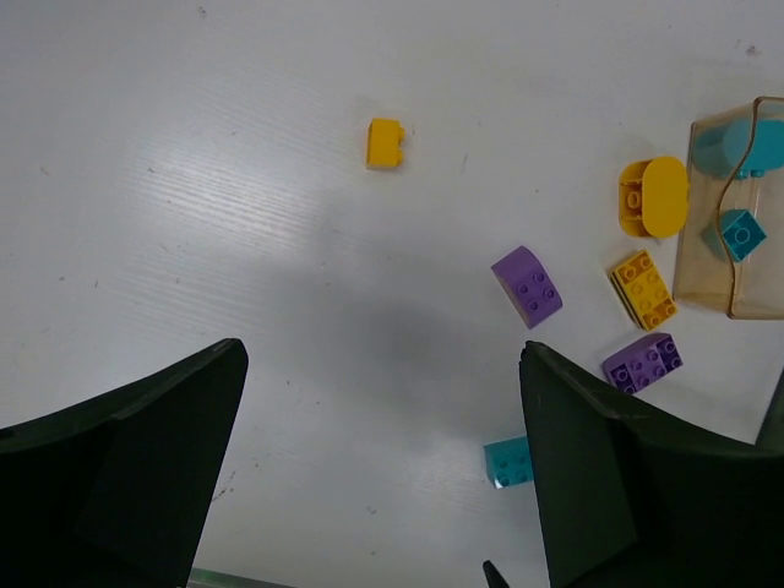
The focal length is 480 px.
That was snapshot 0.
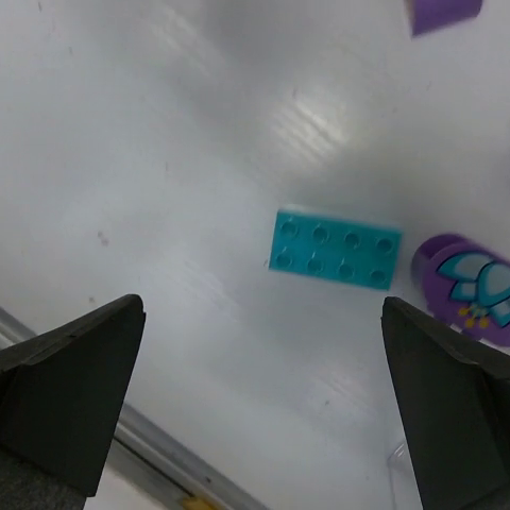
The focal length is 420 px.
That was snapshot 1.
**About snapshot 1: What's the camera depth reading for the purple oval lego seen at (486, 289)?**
19.2 cm, roughly.

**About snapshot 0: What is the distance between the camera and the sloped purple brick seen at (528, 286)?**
37.4 cm from the camera.

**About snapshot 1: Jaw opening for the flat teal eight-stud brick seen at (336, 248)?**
That'd be about 3.0 cm.

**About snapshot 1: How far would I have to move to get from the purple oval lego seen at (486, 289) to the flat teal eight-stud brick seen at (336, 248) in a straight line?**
It's about 7.2 cm.

